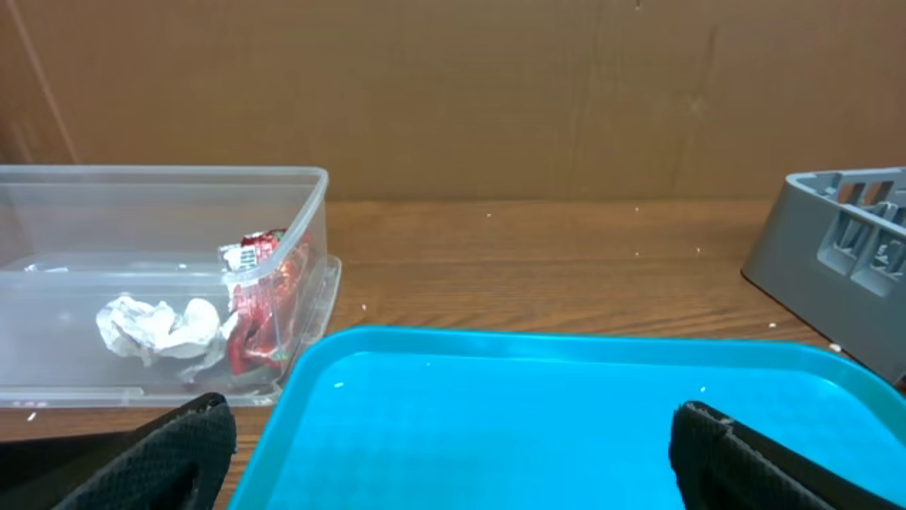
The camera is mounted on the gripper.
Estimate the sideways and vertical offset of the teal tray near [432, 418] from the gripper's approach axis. left 1.4 centimeters and down 15.5 centimeters
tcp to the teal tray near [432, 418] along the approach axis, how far 15.2 centimeters
